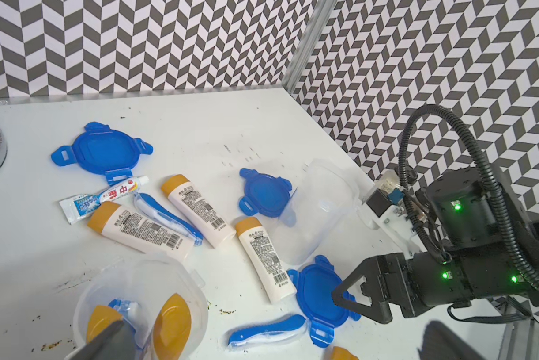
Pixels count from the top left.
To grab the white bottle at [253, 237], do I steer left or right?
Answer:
Left
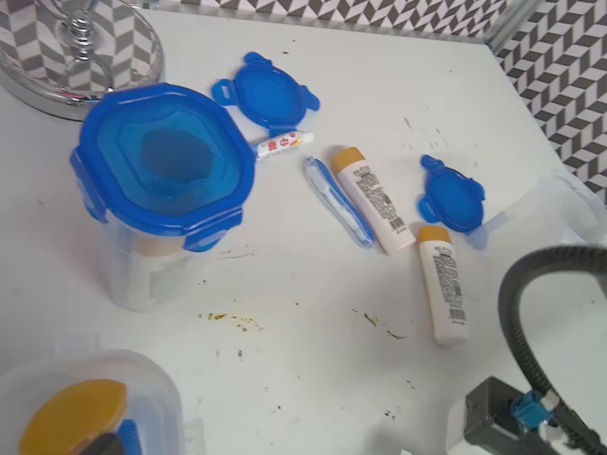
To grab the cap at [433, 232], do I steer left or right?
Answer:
Right
